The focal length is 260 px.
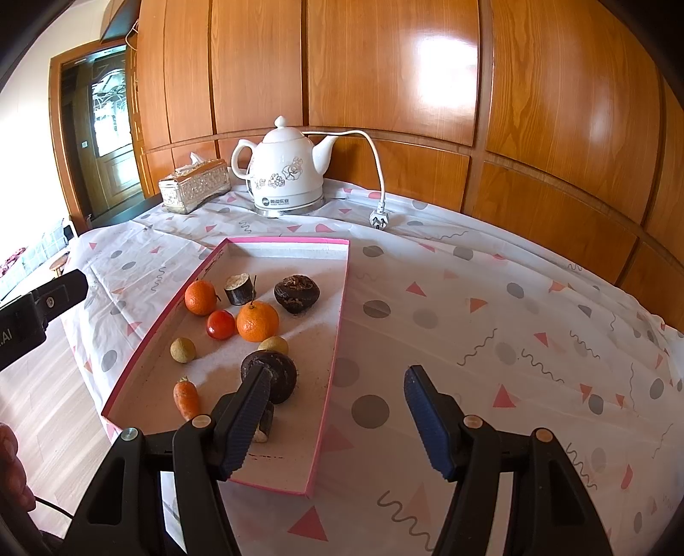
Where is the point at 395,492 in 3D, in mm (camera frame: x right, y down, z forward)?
(42, 137, 144)

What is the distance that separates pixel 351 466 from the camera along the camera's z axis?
0.16m

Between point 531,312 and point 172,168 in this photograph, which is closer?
point 531,312

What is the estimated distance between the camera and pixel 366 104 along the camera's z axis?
0.42 meters

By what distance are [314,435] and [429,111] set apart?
0.52 metres

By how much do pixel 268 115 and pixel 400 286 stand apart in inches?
22.41

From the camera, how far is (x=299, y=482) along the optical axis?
0.15m

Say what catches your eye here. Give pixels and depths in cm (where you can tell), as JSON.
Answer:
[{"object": "dark fruit", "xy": [274, 377]}, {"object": "counter", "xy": [492, 308], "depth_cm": 29.3}, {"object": "pink tray", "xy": [338, 300]}]

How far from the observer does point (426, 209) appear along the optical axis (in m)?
0.46

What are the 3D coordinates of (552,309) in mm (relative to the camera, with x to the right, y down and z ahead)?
(317, 17, 288)

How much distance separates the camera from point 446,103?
1.119ft

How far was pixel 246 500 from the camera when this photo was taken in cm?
13.6

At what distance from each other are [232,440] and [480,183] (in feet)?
1.69

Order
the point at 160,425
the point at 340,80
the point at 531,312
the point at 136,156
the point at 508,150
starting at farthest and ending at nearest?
the point at 136,156 > the point at 340,80 > the point at 508,150 > the point at 531,312 > the point at 160,425

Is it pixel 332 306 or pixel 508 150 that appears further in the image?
pixel 508 150

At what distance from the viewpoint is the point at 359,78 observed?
0.39 meters

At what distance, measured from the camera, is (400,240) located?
14.70 inches

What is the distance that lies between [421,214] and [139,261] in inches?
21.52
